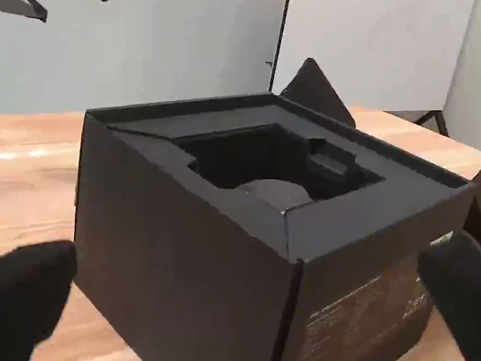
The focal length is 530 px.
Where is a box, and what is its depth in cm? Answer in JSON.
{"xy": [250, 238], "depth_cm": 27.7}
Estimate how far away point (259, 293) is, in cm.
27.6
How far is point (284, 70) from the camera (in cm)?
230.6
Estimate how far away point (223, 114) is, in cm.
48.1
